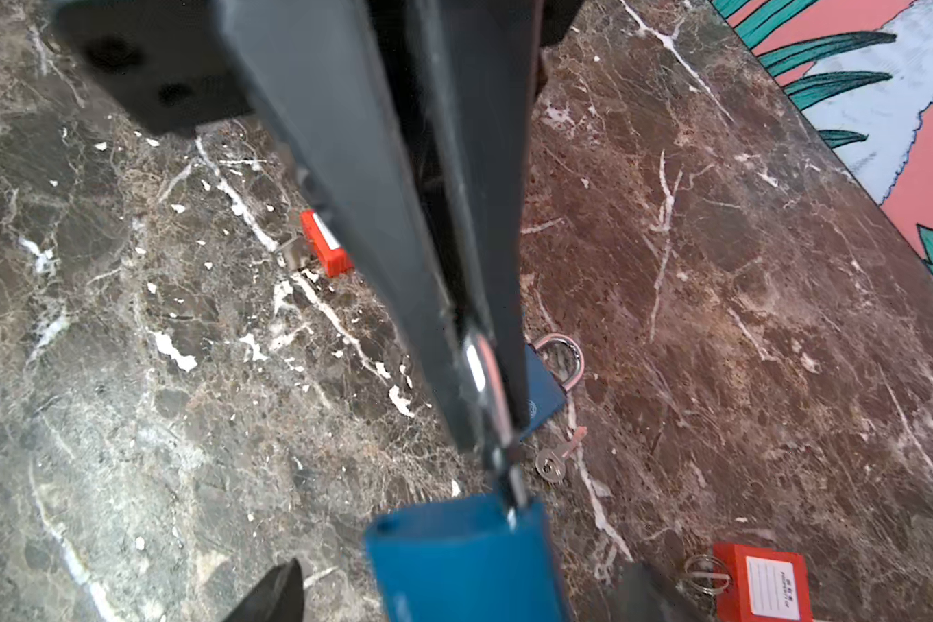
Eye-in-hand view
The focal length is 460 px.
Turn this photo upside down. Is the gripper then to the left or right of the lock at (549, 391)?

Right

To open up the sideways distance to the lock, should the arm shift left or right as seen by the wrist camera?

Left

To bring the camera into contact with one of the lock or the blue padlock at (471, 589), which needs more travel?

The lock

